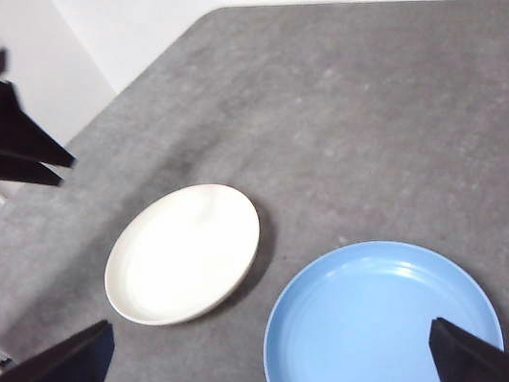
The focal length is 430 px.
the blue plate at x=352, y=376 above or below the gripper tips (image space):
below
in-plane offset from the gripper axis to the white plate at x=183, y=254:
left by 110 mm, then down by 153 mm
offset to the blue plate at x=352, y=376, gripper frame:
right by 70 mm, then down by 183 mm, then forward by 200 mm
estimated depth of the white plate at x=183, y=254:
539 mm
